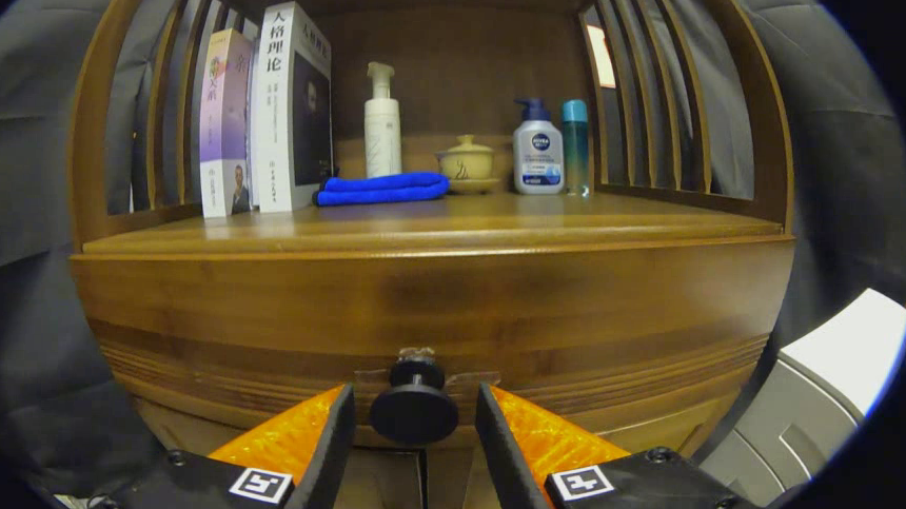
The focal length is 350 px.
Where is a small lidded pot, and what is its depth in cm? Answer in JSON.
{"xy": [466, 163], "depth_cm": 39.3}
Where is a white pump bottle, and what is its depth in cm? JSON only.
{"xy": [381, 124], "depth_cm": 37.7}
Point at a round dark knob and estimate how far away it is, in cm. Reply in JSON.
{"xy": [413, 407], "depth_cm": 13.1}
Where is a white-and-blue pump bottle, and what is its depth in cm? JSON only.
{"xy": [537, 151], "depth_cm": 38.2}
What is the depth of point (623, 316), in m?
0.164
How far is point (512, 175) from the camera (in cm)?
48.1
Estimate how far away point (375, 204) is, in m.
0.322
